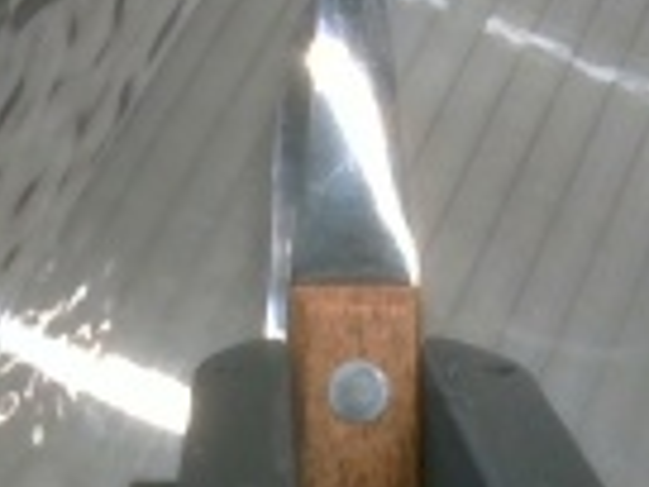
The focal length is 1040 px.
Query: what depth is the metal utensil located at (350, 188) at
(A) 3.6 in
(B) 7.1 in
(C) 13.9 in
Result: A
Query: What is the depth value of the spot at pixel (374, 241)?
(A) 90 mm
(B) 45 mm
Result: A
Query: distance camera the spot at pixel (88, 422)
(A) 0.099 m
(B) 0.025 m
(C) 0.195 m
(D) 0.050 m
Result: C
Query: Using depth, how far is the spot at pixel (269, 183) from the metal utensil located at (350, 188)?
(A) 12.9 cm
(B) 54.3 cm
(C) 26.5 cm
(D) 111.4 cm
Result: A
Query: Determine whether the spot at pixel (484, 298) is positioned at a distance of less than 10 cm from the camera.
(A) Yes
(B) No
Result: B
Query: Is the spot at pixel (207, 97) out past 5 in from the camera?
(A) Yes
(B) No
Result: A
